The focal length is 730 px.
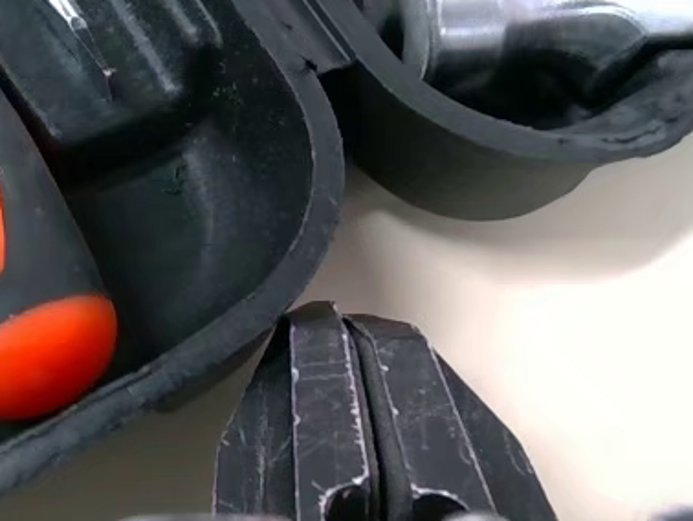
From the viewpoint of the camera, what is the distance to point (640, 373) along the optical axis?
0.120 metres

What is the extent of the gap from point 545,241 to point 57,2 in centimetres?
8.8

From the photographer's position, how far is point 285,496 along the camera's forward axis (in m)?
0.062

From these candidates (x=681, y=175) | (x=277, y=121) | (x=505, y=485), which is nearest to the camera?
(x=505, y=485)

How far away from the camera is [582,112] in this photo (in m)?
0.130

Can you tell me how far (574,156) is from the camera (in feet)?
0.367

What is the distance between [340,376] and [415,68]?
6.0 centimetres

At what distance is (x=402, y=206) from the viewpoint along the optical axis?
125mm

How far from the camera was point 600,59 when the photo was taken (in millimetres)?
124

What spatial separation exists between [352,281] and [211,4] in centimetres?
4.7

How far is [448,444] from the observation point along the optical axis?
67 millimetres

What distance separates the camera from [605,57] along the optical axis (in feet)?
0.407

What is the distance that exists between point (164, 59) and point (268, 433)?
6.7 centimetres

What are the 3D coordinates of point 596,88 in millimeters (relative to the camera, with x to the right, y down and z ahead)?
(42, -29, 128)

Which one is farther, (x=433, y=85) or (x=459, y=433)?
(x=433, y=85)

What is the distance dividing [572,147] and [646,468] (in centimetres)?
5.0

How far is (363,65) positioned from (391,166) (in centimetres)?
1.9

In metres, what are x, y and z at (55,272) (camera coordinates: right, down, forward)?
(-0.036, 0.001, 0.086)

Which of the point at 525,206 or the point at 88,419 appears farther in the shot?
the point at 525,206

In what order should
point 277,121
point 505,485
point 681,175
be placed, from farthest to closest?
point 681,175 > point 277,121 > point 505,485

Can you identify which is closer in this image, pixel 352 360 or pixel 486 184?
pixel 352 360

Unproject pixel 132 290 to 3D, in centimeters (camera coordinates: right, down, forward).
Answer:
(-3.4, 0.5, 11.3)

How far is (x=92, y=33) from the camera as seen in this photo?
0.366ft
